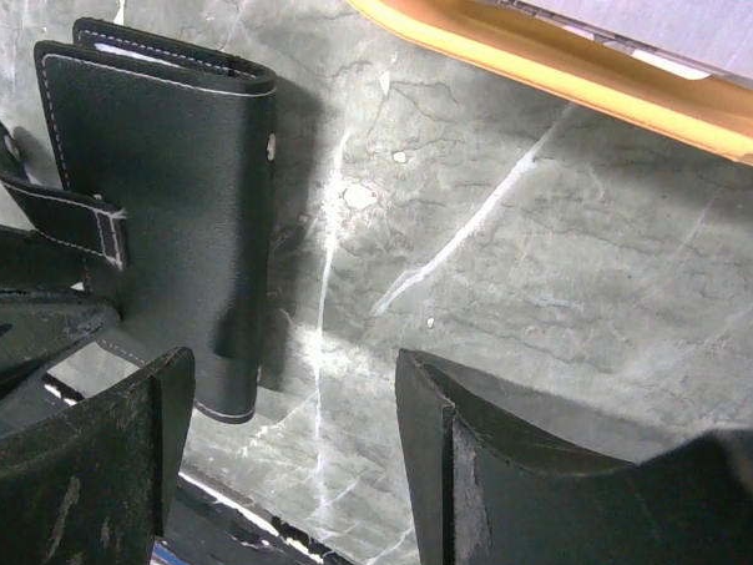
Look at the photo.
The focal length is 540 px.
Question: lateral offset of the orange tray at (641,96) from the end effector's fingertips. (in m)
Answer: Right by 0.049 meters.

Question: Estimate the distance between the fingertips and the black card holder at (160,105). (in m)
Answer: 0.075 meters.

Question: Can you tell how far the orange tray is from the camera, in m?
Answer: 0.071 meters.

